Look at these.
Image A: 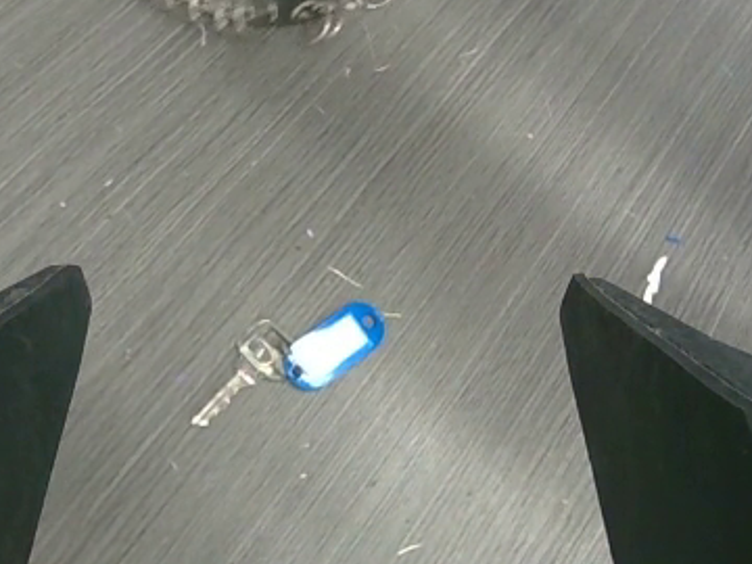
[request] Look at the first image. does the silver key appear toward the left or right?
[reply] Left
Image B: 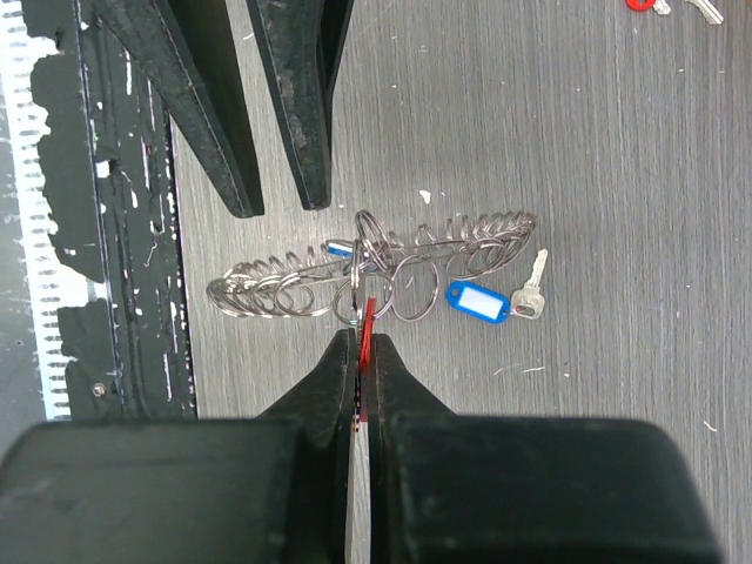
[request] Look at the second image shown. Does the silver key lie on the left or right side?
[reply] Right
